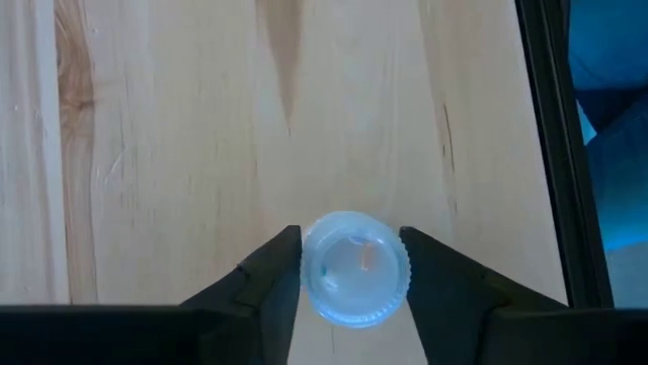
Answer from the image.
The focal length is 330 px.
- State the distance between the gripper fingertips and the pale blue bottle at x=355, y=268.
- 0.6 inches
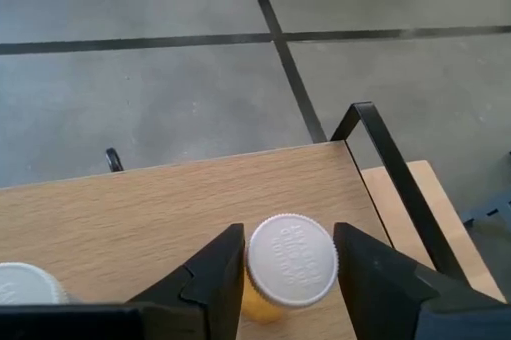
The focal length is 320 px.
- State the distance between the gripper fingertips and the upright white-capped yellow medicine bottle.
- 0.8 inches
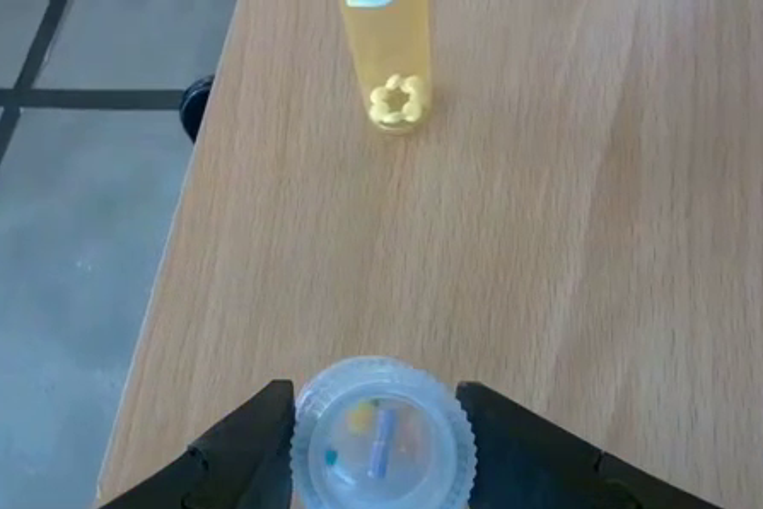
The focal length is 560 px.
- State the distance between the gripper fingertips and the yellow bottle at x=391, y=60.
- 3.9 inches
